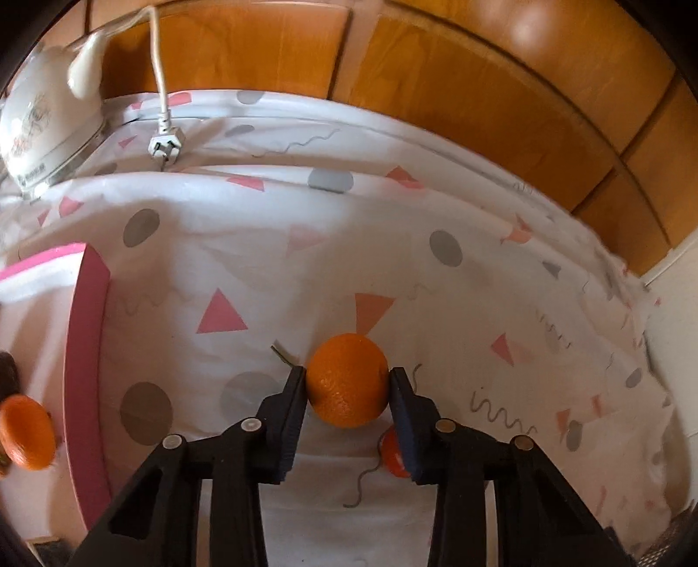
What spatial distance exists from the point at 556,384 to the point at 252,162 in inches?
12.40

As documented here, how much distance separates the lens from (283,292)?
144mm

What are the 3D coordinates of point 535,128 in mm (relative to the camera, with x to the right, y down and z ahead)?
(225, -209, 208)

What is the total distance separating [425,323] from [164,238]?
173 millimetres

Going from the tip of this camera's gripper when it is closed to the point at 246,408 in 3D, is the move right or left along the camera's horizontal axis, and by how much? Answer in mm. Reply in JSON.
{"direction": "left", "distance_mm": 46}

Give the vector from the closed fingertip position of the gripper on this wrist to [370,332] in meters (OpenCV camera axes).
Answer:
(0.014, -0.019, 0.018)

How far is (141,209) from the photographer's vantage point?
0.455 feet

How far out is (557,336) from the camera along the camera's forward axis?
0.20 m

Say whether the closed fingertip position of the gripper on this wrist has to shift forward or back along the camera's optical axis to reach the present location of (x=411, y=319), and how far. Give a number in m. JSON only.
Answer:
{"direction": "forward", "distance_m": 0.028}

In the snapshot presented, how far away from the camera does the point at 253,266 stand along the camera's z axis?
0.479ft

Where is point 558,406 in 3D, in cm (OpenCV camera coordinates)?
(17.6, 8.6, 15.9)

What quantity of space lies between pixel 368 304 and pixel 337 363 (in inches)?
2.40

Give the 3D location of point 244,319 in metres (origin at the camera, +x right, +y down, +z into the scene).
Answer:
(-0.053, 0.008, 0.131)

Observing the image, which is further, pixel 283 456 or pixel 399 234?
pixel 399 234

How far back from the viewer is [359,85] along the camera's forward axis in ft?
0.70

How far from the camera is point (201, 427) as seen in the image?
0.10 metres

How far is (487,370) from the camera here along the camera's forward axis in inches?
6.21

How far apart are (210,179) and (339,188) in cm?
8.8

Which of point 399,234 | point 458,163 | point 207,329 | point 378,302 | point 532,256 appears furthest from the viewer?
point 458,163

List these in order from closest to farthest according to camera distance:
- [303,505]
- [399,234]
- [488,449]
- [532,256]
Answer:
[488,449]
[303,505]
[399,234]
[532,256]

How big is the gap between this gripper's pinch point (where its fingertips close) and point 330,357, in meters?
0.03

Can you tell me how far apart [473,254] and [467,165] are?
13.5cm

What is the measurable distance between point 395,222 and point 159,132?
21.5 centimetres

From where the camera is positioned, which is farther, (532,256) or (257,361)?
(532,256)

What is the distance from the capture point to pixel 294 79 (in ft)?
0.69

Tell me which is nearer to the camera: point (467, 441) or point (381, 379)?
point (467, 441)

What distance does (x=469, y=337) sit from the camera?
0.16 meters
